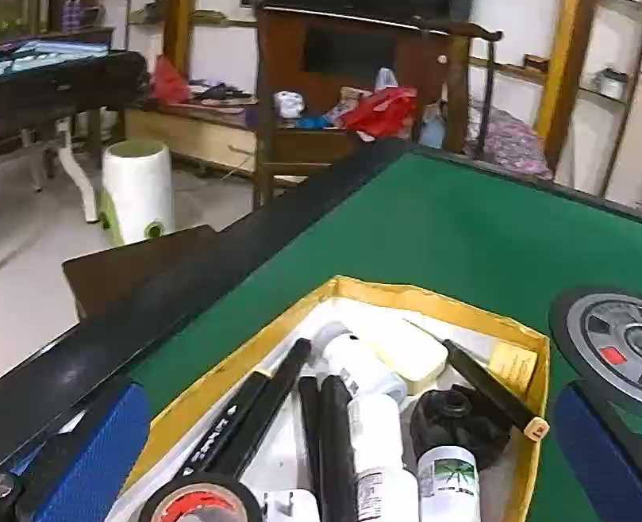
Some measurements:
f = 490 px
What distance is the spot at (523, 77) from the camera at in cm? Round it. Digits only.
=> 208
What distance separates the spot at (420, 423) from the camera in cm? Round it. Digits only.
=> 29
Find the distance between the spot at (246, 137) and the camera. Use cm. Round it. Digits only.
=> 234
What's the camera depth reading for the spot at (551, 240) in cm? Round it. Digits only.
=> 59
The spot at (551, 240) and the spot at (550, 9): distance in cm? Round it. Digits only.
=> 191
Estimate how far from the lens the spot at (230, 247) is. Use cm. Round it. Digits only.
=> 49
